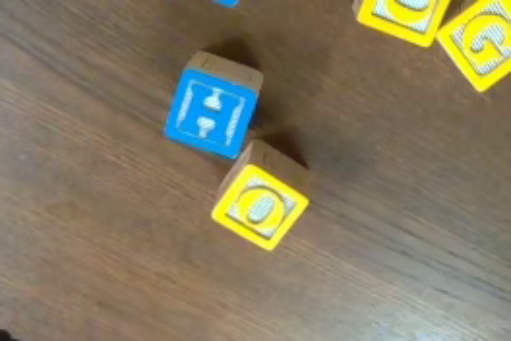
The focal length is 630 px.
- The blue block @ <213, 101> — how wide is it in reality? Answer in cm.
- roughly 3.0 centimetres
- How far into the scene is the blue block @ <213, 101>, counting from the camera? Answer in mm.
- roughly 244 millimetres
